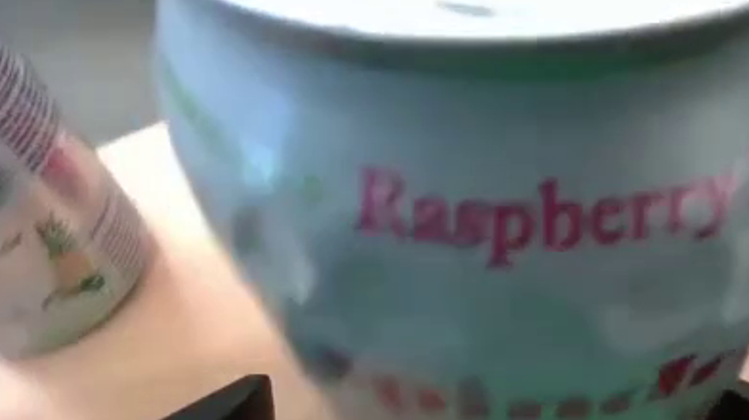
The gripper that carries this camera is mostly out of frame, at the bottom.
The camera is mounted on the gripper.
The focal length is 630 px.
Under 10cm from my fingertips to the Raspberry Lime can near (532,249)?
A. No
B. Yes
B
